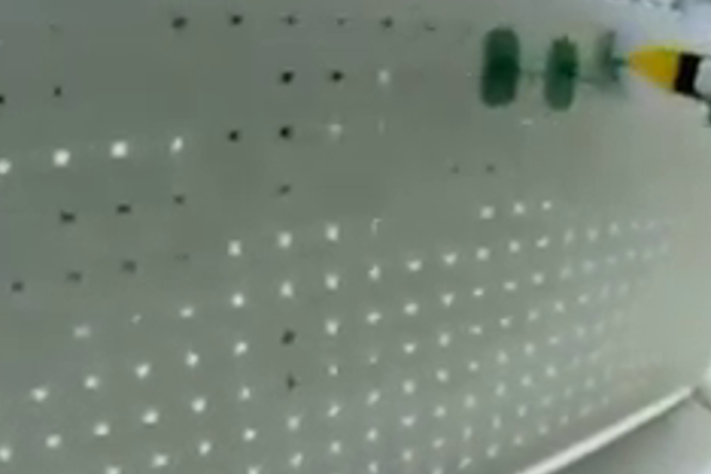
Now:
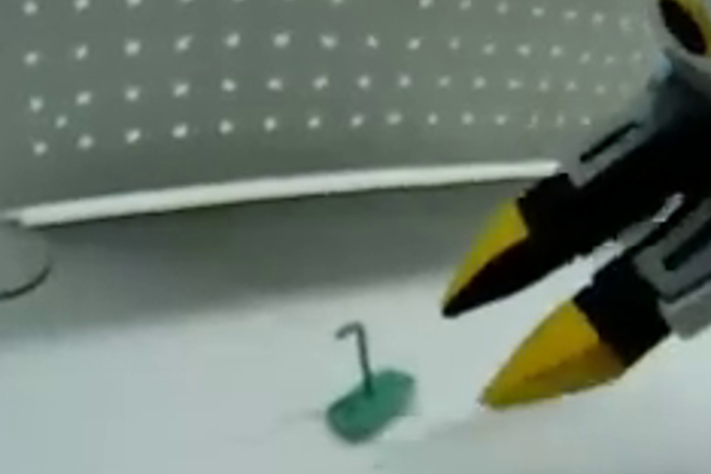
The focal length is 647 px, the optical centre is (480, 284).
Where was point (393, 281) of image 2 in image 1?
out of view
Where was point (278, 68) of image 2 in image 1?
out of view
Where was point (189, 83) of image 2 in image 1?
out of view
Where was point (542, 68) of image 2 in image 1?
[430, 430]
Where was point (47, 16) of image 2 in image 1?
out of view
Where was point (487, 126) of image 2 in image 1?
out of view
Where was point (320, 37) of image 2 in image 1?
out of view
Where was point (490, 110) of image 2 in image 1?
out of view
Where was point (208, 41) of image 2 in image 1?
out of view
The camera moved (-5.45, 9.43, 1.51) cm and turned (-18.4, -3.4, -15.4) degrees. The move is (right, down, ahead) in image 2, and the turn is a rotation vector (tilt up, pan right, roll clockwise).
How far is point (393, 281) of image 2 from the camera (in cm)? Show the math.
Match in image 1: out of view, so can't triangulate
Estimated depth ≈ 34.9 cm
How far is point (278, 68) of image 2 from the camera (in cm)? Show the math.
Match in image 1: out of view, so can't triangulate
Estimated depth ≈ 31.6 cm
